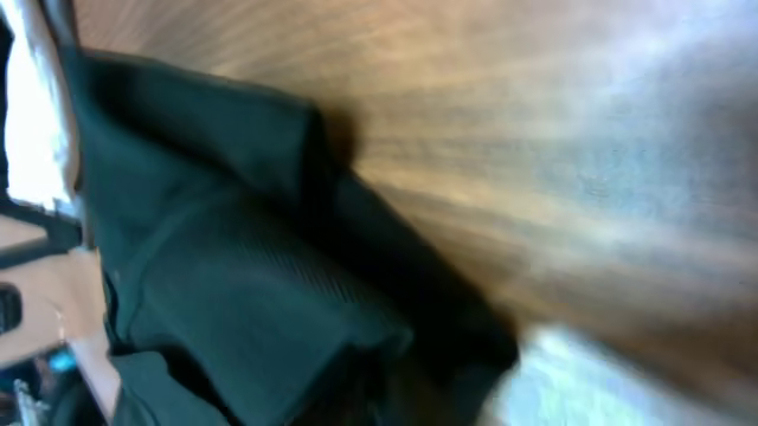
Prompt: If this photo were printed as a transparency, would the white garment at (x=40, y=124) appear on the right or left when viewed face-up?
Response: Left.

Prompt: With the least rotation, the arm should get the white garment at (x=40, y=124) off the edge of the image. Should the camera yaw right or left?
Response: Right.

